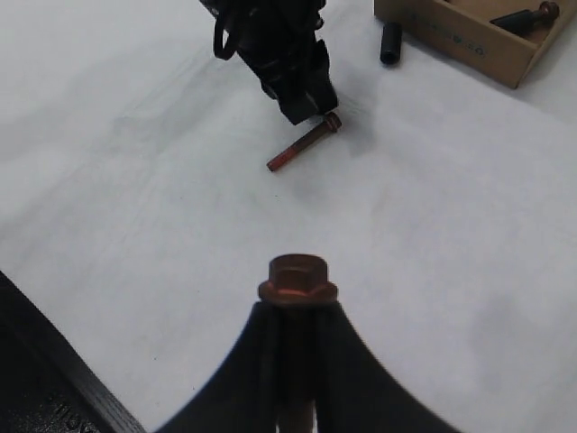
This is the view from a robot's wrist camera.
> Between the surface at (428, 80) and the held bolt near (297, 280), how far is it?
34.2 centimeters.
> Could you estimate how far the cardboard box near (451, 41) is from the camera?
38.5 centimeters.
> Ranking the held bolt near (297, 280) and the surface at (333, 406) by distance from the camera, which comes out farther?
The held bolt near (297, 280).
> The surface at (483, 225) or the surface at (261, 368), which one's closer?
The surface at (261, 368).
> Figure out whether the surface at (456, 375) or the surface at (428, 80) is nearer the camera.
The surface at (456, 375).
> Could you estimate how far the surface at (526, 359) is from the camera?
30.5 centimeters.
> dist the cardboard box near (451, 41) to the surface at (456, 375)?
27.1 centimeters.
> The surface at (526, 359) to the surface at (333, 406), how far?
29.0 centimeters.
